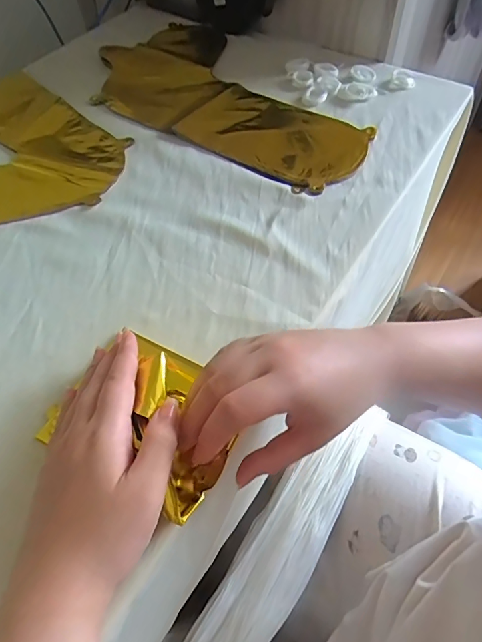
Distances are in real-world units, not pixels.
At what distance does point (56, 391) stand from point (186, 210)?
0.215 m

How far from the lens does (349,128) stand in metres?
0.506

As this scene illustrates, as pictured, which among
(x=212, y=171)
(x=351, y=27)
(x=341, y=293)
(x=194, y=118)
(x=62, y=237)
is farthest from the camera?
(x=351, y=27)

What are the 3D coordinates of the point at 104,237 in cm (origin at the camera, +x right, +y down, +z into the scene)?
(-13.2, -8.1, 42.8)

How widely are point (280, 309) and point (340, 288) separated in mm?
59

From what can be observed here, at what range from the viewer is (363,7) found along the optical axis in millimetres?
559

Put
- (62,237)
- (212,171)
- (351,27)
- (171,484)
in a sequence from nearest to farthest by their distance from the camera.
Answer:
(171,484)
(62,237)
(212,171)
(351,27)

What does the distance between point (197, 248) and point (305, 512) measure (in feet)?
0.987

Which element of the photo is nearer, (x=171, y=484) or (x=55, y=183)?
(x=171, y=484)

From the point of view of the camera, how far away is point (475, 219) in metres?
1.527

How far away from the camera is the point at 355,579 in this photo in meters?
0.457

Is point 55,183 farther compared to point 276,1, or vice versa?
point 276,1

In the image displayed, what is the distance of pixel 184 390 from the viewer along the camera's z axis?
0.326 meters

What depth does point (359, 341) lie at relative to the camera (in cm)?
29.8

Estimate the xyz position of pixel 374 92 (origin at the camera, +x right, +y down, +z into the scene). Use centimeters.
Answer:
(16.5, -28.2, 54.5)

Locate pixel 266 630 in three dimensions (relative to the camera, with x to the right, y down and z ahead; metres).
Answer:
(0.024, 0.299, 0.426)

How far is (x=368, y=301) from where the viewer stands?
1.629ft

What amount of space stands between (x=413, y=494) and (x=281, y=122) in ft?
1.476

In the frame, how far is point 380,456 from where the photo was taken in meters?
0.500

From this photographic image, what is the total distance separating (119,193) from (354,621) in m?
0.479

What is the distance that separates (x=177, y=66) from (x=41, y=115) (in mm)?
189

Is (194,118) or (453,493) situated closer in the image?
(453,493)

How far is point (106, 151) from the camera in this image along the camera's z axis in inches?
19.79
